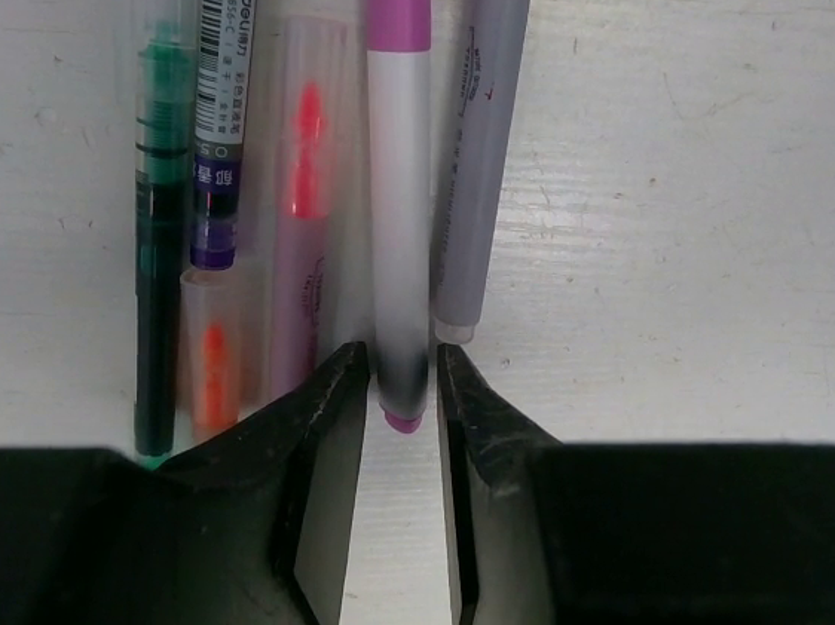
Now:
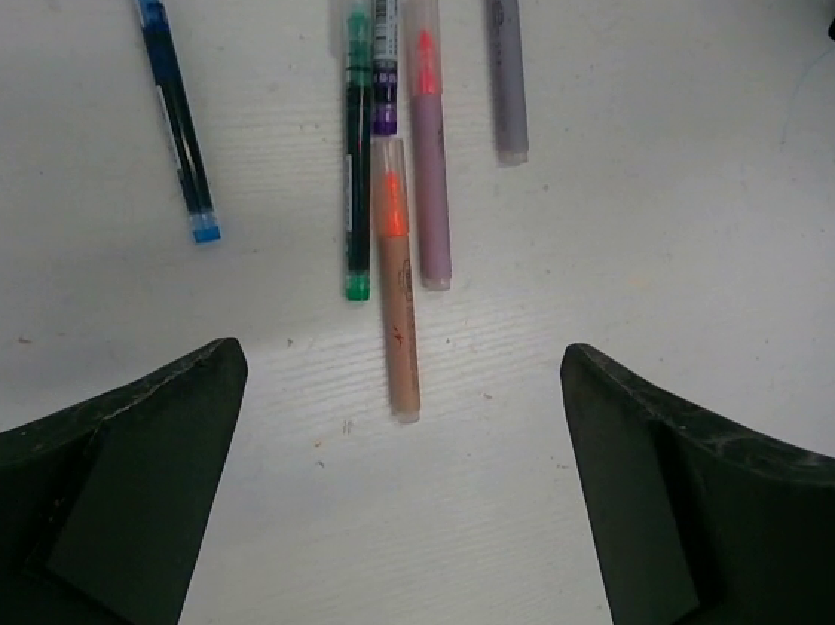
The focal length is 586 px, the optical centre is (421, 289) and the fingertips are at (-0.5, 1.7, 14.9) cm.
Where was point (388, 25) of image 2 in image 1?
[220, 76]
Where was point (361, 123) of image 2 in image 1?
[157, 251]
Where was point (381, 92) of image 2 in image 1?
[201, 197]
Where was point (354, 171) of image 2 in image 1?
[141, 324]
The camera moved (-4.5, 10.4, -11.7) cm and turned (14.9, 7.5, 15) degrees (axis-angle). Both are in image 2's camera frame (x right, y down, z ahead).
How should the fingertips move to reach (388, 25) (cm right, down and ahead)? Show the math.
Match in image 1: (220, 76)
Lens distortion: small
With the camera's turn undone = (220, 76) rotated by (-14.9, -7.5, -15) degrees = (112, 297)
Shift in x = 112 - 388 = -276 px
Pixels from centre = 112 - 421 = -309 px
Depth = (focal length * move right - pixels from centre * move ahead) / shift = (586 * (-4.5) - (-309) * (-11.7)) / (-276) = (-2637 - 3615.3) / (-276) = -6252.3 / (-276) = 22.7 cm
Right of the camera = (x - centre x) * depth / focal length = (388 - 421) * 22.7 / 586 = -1.3 cm
Down from the camera = (y - centre y) * depth / focal length = (25 - 289) * 22.7 / 586 = -10.2 cm
From the fingertips = (right, down, depth) - fingertips = (-1.3, -10.2, 22.7) - (-0.5, 1.7, 14.9) = (-0.8, -11.9, 7.8) cm
Between the fingers? no
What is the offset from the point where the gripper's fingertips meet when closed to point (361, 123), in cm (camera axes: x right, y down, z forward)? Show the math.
Match in image 1: (157, 251)
Lens distortion: small
With the camera's turn undone = (157, 251) rotated by (-14.9, -7.5, -15) degrees = (68, 495)
Shift in y = 495 - 123 = 372 px
Pixels from centre = 495 - 289 = 206 px
Depth = (focal length * move down - pixels from centre * move ahead) / shift = (586 * 10.4 - 206 * (-11.7)) / 372 = (6094.4 - (-2410.2)) / 372 = 8504.6 / 372 = 22.9 cm
Right of the camera = (x - centre x) * depth / focal length = (361 - 421) * 22.9 / 586 = -2.3 cm
Down from the camera = (y - centre y) * depth / focal length = (123 - 289) * 22.9 / 586 = -6.5 cm
From the fingertips = (right, down, depth) - fingertips = (-2.3, -6.5, 22.9) - (-0.5, 1.7, 14.9) = (-1.8, -8.2, 8.0) cm
Between the fingers? no
